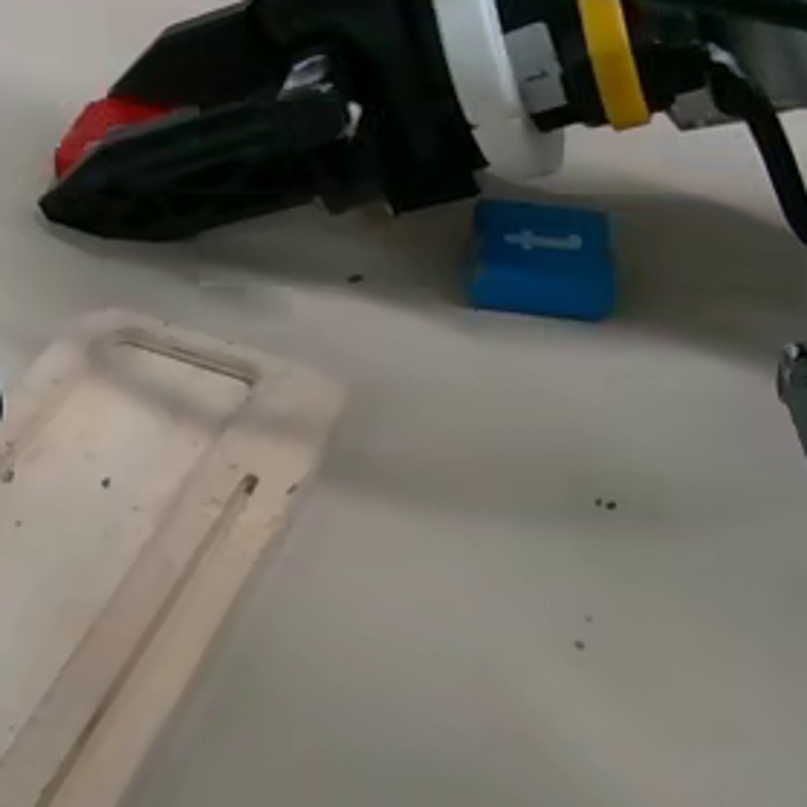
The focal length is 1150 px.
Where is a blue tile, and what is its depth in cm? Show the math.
Position in the image: (539, 261)
Edges: (474, 252), (615, 267)
Apparent size = sqrt((615 - 474)^2 + (267 - 252)^2) = 142 px
True size: about 3.1 cm
Distance from the camera = focal length * true size / apparent size = 1150 * 3.1 / 142 = 25.1 cm
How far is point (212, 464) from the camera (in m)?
0.209
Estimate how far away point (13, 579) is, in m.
0.189
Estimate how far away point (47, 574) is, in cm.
19.0
